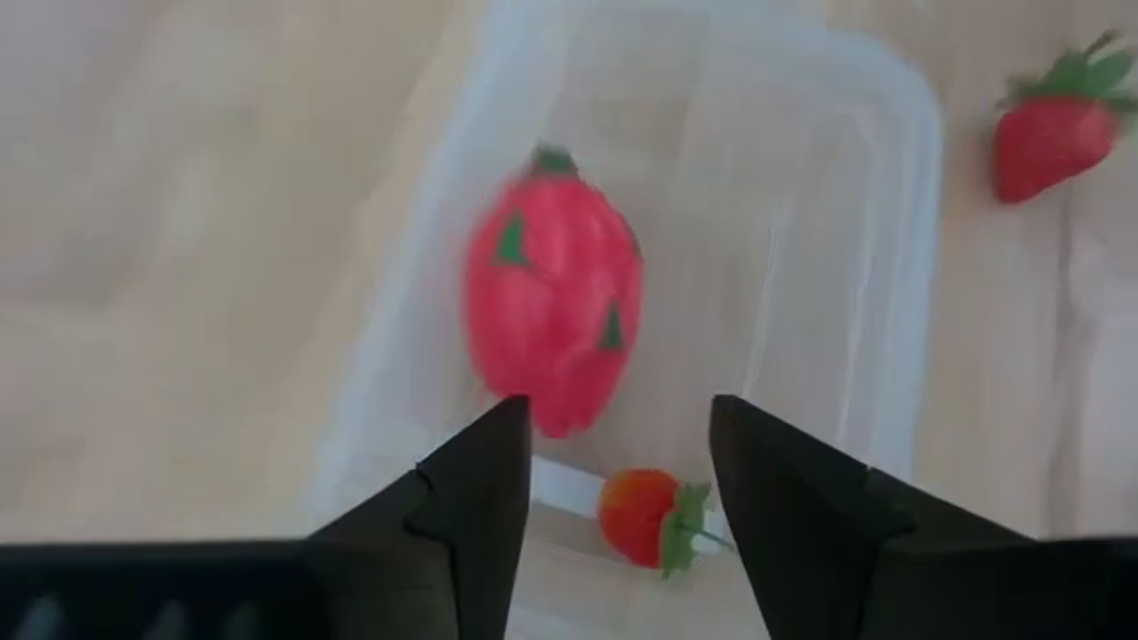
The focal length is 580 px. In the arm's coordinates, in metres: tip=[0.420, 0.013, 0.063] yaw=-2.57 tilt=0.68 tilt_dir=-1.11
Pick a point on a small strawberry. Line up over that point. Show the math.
Small strawberry: pixel (644, 516)
Where the gripper would land: (590, 458)
Error right in the image ≈ 0.012 m
Error up in the image ≈ -0.017 m
Image right, in the arm's axes = (cos(yaw), sin(yaw)) = (cos(-2.57), sin(-2.57)) = (-0.841, -0.541)
Image up, in the arm's axes = (-sin(yaw), cos(yaw)) = (0.541, -0.841)
Move = error right * image right + error up * image up = 0.012 * (-0.841, -0.541) + (-0.017) * (0.541, -0.841) = (-0.019, 0.008) m
New position = tip + move = (0.420, 0.013) + (-0.019, 0.008) = (0.401, 0.021) m
Distance to move = sqrt((-0.019)^2 + 0.008^2) = 0.021 m
Lined up before the move (within 0.02 m)? 0.021 >= 0.02, so no
